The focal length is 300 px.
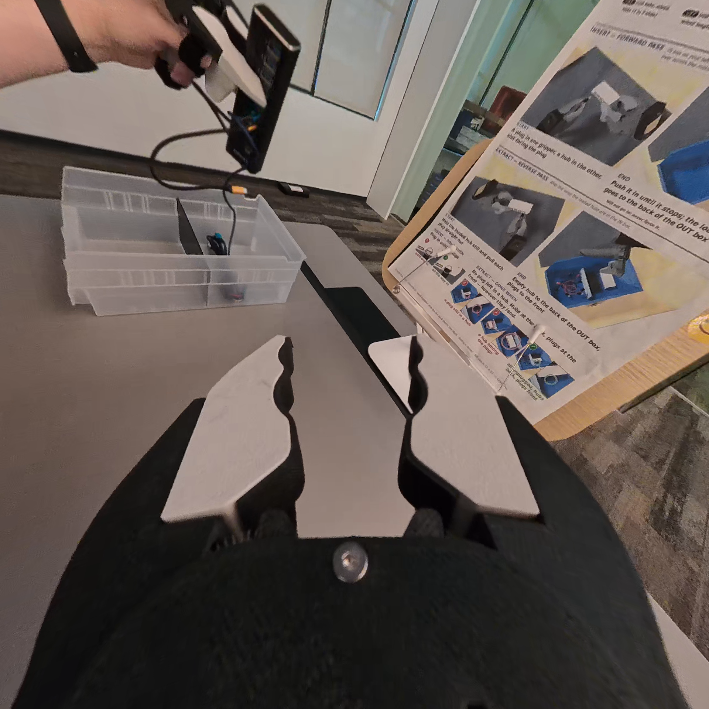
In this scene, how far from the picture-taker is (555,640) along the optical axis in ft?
0.137

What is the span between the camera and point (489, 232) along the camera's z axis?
0.369 m

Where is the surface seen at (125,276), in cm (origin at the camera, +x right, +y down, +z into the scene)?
(-28.1, -9.6, 36.4)

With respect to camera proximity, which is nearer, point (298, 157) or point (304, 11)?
point (304, 11)

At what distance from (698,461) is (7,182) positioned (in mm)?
4613

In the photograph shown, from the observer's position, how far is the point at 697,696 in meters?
0.331

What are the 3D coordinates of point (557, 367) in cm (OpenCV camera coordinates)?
(21.4, 1.4, 31.4)

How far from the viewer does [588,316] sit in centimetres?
30.1

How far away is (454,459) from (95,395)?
15.58 inches

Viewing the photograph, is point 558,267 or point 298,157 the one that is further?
point 298,157

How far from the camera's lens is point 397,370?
0.521 meters

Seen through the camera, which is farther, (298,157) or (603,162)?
(298,157)

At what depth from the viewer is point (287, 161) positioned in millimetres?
2768

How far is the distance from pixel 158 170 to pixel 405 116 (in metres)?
2.279

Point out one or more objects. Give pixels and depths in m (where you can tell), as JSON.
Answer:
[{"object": "black cable", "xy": [153, 157]}, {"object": "orange-tipped plug", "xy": [238, 190]}, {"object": "black divider", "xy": [188, 234], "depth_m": 0.492}, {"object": "clear bin", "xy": [168, 284]}, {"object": "desk", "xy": [96, 383], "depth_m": 0.331}]

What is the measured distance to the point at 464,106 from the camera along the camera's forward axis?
2924 mm

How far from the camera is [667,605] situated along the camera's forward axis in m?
1.218

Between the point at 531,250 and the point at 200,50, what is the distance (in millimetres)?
419
